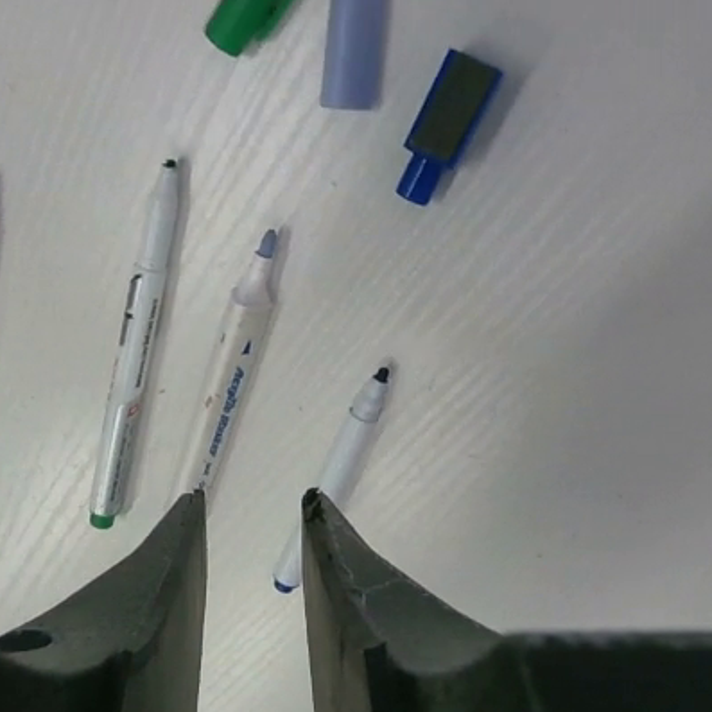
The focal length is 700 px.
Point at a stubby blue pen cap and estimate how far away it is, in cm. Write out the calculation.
Position in the image: (465, 88)
Endpoints: (418, 117), (469, 142)
Size in pixels = √((469 - 418)² + (142 - 117)²) = 57 px
Real size ≈ 1.3 cm
Distance from the camera = focal length × real size / size in pixels = 700 × 1.3 / 57 = 16.0 cm
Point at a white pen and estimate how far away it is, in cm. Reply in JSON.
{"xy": [146, 287], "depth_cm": 20.5}
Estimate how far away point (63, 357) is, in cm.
23.6
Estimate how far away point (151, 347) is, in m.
0.22
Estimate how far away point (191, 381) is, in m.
0.22
